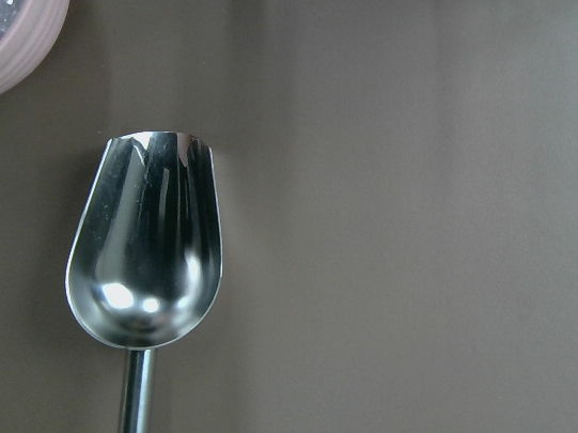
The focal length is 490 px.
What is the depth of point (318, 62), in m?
0.366
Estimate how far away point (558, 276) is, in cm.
37.6
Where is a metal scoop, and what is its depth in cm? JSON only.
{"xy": [143, 271], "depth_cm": 33.1}
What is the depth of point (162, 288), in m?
0.331
